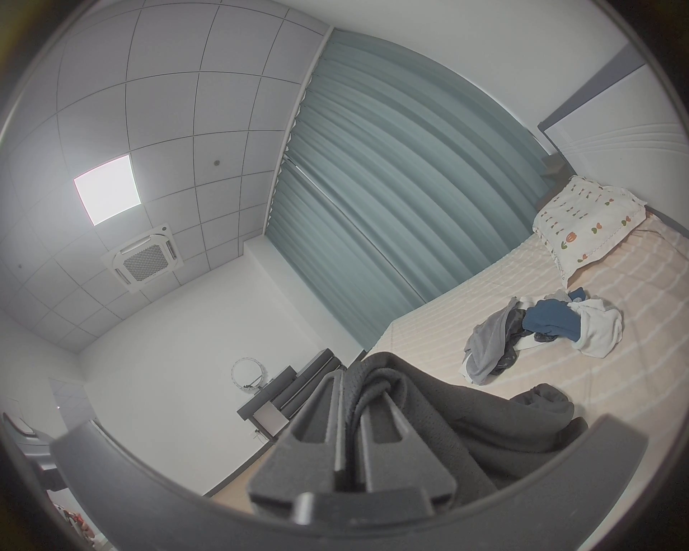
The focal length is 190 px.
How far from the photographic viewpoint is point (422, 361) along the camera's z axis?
873 mm

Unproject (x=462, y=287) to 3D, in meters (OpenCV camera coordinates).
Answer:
(0.862, 0.078, 1.218)

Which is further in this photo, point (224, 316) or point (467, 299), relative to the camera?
point (224, 316)

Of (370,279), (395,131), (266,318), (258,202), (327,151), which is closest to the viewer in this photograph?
(395,131)

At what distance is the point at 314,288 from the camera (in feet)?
10.437

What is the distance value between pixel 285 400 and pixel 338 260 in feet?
6.873

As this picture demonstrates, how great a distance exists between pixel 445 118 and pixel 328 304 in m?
2.868

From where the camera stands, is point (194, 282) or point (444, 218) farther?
point (194, 282)

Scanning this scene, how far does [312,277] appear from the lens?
305.7 centimetres

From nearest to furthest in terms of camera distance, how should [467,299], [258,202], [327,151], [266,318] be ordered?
[467,299], [327,151], [258,202], [266,318]

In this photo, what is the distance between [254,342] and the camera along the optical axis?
2773mm

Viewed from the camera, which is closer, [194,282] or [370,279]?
[370,279]

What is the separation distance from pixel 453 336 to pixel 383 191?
1.386m

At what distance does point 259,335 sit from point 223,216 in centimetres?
194.0

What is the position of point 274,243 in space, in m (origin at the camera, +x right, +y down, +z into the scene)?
(-1.312, -0.618, 3.368)

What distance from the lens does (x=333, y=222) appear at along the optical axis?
2.231 metres

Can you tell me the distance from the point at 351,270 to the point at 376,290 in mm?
422

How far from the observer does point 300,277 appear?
10.840ft

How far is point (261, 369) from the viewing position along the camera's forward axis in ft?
8.536

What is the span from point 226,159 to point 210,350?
2.691 meters

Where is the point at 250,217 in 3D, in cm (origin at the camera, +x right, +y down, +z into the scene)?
(-152.7, -96.5, 278.3)

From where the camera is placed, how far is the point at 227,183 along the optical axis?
1.944m

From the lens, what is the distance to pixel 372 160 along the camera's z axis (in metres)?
1.561
